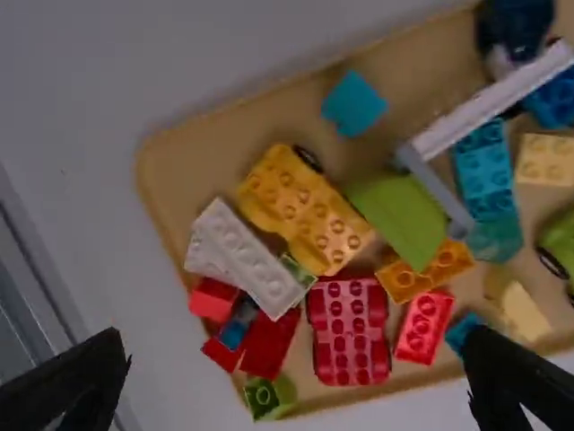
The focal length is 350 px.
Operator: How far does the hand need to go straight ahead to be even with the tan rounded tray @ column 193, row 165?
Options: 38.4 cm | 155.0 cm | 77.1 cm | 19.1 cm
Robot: 19.1 cm
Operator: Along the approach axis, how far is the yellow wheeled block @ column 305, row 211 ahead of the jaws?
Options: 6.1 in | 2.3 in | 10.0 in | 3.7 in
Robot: 6.1 in
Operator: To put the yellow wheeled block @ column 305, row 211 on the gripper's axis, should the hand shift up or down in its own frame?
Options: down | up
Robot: down
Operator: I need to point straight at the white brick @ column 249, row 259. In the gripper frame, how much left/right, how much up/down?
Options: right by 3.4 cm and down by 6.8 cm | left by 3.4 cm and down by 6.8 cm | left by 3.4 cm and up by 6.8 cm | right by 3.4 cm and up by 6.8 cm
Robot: left by 3.4 cm and down by 6.8 cm
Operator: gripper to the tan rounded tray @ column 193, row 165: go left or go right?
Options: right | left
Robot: left
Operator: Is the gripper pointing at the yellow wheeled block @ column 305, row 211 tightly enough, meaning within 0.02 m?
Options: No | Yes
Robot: No
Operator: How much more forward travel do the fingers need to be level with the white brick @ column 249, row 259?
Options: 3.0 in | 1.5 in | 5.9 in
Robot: 5.9 in
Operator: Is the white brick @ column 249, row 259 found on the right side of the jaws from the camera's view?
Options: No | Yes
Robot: No
